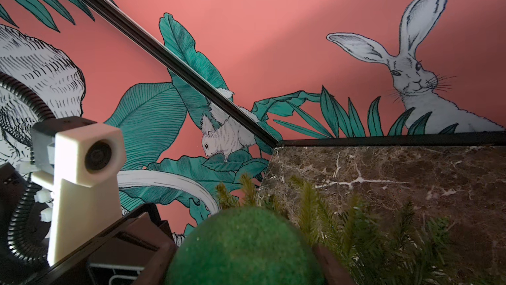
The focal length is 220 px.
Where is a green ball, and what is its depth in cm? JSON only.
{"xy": [244, 271], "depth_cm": 6.6}
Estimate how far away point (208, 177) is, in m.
0.77
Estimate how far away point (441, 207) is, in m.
0.38
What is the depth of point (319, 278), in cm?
7.4
